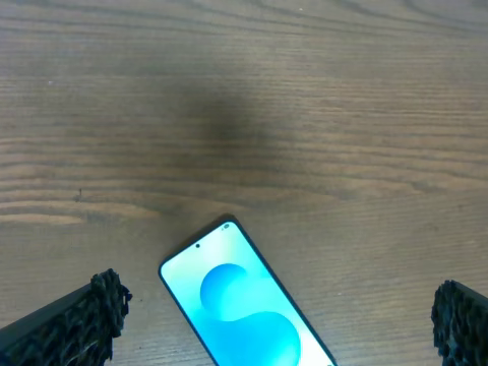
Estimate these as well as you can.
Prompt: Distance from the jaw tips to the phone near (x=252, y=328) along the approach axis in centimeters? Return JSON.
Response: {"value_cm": 11.2}

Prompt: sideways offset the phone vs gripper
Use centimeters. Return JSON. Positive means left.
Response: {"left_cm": 2.0}

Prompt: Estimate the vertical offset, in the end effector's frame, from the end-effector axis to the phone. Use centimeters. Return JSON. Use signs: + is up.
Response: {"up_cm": -14.5}

